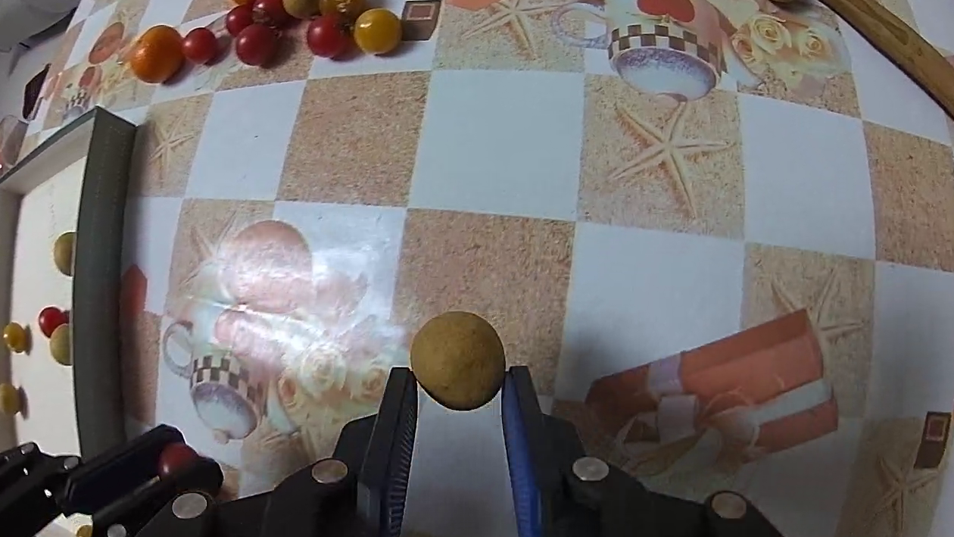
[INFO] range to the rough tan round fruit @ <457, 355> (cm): 11
